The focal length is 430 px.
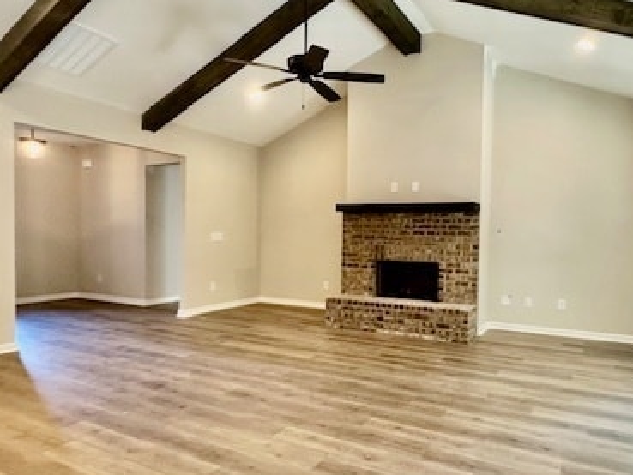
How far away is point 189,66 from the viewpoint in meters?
5.47

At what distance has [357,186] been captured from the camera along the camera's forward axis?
6035 millimetres

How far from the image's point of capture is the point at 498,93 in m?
5.40

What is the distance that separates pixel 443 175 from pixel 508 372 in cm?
259

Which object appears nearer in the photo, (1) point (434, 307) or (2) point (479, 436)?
(2) point (479, 436)

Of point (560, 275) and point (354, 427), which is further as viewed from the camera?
point (560, 275)

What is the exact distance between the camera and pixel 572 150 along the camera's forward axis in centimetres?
492

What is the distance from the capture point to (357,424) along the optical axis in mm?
2821

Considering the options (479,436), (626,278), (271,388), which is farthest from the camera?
(626,278)

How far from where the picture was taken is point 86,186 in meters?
8.48

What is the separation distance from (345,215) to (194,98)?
96.0 inches

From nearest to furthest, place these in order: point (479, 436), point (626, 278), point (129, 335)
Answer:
point (479, 436) → point (626, 278) → point (129, 335)

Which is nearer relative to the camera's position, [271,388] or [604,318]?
[271,388]

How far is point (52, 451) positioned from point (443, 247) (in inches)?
166

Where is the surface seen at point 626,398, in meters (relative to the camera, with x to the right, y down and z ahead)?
(2.42, 1.26, 3.05)

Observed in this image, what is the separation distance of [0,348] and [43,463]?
2.88 m

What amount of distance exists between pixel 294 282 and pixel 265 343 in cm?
262

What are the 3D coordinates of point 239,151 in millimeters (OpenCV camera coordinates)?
(-1204, -1414, 7487)

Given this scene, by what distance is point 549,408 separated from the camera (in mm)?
2918

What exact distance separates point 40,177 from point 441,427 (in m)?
8.19

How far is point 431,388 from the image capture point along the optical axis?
3418 mm

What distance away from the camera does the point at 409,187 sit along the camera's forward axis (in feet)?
18.5

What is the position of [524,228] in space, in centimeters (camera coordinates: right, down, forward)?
(267, -10, 522)
